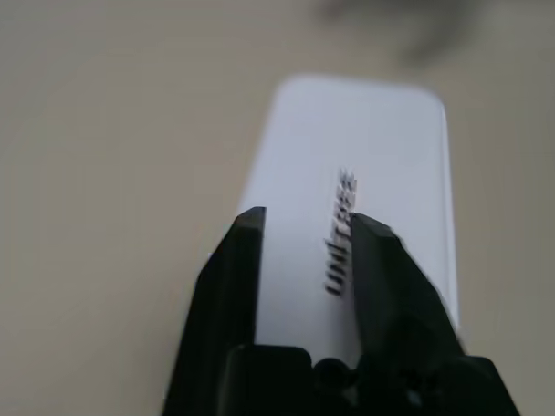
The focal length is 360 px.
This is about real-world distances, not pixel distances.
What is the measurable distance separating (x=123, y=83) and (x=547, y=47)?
32.6 centimetres

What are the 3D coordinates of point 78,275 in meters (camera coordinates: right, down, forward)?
(-0.104, 0.035, 0.189)

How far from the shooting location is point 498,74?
261 millimetres

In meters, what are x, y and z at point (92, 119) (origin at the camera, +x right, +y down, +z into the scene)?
(-0.135, -0.065, 0.264)

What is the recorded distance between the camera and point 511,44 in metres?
0.280

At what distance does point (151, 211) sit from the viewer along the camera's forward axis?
0.208 meters

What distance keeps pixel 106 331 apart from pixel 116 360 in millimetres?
15

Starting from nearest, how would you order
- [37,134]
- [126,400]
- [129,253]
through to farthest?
[126,400] < [129,253] < [37,134]

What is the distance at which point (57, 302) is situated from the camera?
0.181 m

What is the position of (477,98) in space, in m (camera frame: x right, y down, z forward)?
(0.138, -0.075, 0.246)

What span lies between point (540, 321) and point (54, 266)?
0.240 m

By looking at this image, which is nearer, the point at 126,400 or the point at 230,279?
the point at 230,279

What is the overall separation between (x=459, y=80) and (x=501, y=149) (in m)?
0.068

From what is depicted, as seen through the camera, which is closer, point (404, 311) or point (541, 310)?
point (404, 311)

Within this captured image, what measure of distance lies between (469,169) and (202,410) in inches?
8.06

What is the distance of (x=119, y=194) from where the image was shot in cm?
21.9

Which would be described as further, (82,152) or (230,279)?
(82,152)

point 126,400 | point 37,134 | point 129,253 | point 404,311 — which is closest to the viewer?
point 404,311

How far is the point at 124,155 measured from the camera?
0.239 metres

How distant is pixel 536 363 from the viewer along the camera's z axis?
14.8 cm

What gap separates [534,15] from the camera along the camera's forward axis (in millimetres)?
299

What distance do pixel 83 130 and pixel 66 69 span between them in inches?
3.15

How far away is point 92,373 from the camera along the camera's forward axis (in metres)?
0.159
